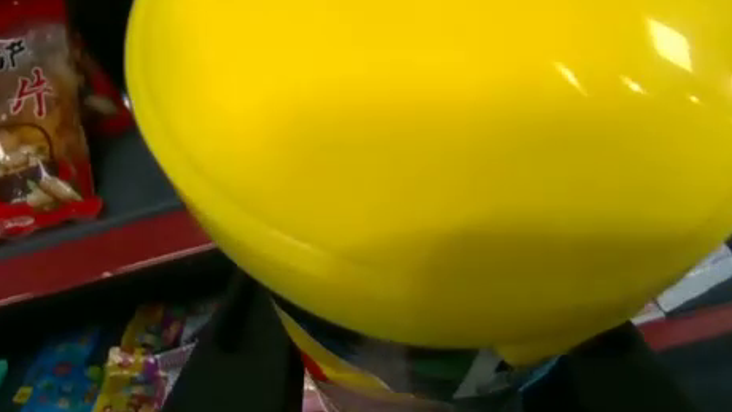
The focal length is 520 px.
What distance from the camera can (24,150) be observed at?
0.47 meters

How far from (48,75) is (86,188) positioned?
12.3cm

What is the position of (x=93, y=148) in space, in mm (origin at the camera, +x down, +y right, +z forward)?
(-62, -297, 559)

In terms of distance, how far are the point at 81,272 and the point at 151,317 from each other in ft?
1.56

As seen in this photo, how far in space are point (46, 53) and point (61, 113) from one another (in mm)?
69

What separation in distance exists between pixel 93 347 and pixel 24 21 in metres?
0.58

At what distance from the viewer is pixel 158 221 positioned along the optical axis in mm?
442

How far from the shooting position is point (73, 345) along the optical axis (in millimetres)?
892

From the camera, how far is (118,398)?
0.79 metres

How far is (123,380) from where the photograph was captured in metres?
0.81

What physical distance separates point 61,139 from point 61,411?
55.6cm

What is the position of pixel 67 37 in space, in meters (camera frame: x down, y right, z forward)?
(-0.177, -0.313, 0.540)

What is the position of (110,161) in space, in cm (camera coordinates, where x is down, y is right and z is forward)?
(-4.6, -26.3, 52.9)

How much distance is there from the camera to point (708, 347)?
102.7cm

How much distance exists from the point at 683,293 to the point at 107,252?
718mm

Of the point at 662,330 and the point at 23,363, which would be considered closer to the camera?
the point at 662,330

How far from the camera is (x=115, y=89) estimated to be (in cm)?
58.7

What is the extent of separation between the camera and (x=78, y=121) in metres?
0.51

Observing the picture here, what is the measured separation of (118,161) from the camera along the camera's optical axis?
1.724 ft
